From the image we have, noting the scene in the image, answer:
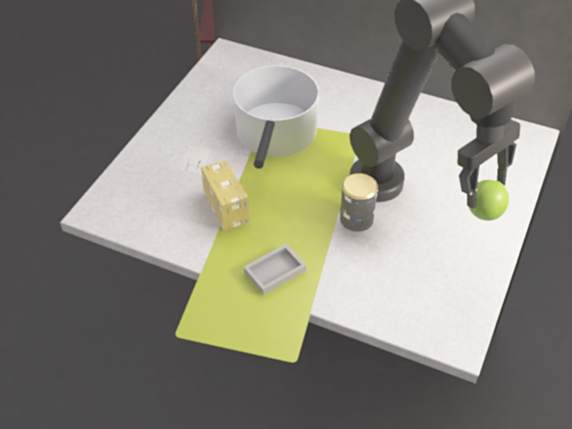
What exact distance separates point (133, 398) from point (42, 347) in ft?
1.187

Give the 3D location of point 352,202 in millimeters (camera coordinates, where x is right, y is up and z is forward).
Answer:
(137, 25, 1648)

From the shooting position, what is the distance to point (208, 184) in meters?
1.716

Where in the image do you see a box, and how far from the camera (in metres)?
(225, 195), 1.680 metres

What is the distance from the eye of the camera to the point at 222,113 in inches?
77.98

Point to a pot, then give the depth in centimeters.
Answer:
[276, 102], 199.8 centimeters

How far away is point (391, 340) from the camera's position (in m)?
1.531

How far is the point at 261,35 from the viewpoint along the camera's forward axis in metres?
2.121

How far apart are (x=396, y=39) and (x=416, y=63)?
20.41 inches

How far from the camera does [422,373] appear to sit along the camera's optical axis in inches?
97.29

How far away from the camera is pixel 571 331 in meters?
2.574

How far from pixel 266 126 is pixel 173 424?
3.431 feet

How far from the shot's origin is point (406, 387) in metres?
2.438

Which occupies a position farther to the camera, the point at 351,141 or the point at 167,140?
the point at 167,140

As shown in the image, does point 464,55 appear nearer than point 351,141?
Yes

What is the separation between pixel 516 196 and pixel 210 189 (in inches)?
26.79

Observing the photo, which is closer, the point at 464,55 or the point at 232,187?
the point at 464,55

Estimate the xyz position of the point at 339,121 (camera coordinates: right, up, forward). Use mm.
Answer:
(130, 227, 1957)

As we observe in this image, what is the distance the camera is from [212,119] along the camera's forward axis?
1965 mm
